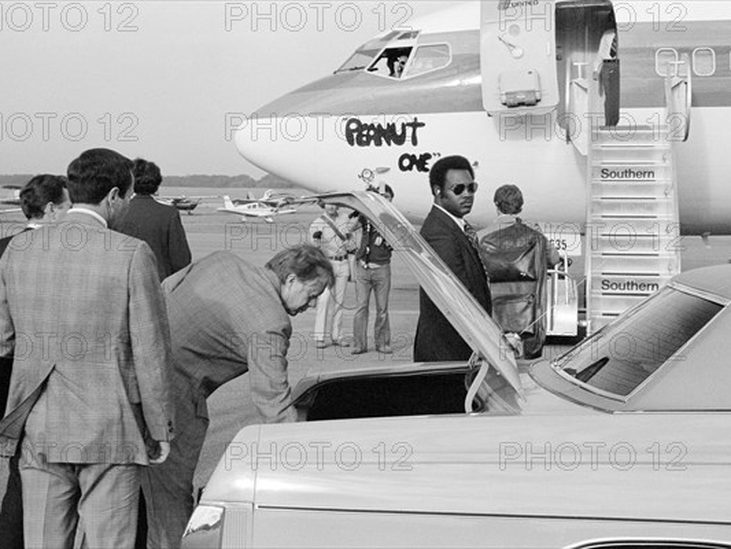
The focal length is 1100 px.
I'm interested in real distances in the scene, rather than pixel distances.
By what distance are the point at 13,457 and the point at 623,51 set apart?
10.3 meters

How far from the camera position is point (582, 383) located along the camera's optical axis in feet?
11.6

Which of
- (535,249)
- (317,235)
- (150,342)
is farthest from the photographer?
(317,235)

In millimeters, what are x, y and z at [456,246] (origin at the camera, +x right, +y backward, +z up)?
(446, -5436, 139)

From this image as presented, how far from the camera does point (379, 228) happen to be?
3.50m

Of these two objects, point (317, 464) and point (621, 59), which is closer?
point (317, 464)

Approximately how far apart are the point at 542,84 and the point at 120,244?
9166 millimetres

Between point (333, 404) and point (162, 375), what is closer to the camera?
point (162, 375)

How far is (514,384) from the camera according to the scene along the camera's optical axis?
3387mm

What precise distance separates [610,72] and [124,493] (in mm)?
9267

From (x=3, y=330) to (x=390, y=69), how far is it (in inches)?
411

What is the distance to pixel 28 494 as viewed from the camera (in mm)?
3660

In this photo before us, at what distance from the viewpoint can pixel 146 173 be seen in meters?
7.29

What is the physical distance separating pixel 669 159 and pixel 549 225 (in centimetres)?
163

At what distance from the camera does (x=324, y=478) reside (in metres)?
2.88

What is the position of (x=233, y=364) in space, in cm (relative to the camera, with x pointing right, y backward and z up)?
(-49, -409, -33)

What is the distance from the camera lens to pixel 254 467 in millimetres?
2934

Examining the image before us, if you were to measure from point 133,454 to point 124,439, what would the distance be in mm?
60

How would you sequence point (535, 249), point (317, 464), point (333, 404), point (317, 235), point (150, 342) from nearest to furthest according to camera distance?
point (317, 464) → point (150, 342) → point (333, 404) → point (535, 249) → point (317, 235)

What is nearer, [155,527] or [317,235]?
[155,527]

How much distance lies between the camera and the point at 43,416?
357cm

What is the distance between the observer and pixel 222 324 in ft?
12.9

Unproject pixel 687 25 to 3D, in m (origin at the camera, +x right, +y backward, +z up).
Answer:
(3.74, -12.81, 2.89)
